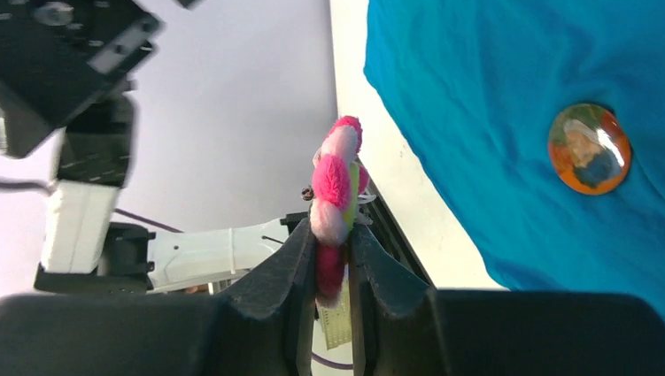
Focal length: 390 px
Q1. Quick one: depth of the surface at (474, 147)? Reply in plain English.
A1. It's about 281 mm away.

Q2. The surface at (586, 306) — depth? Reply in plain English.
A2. The depth is 33 mm.

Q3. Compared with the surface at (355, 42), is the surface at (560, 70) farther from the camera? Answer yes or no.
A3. No.

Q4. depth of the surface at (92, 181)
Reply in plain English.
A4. Roughly 359 mm.

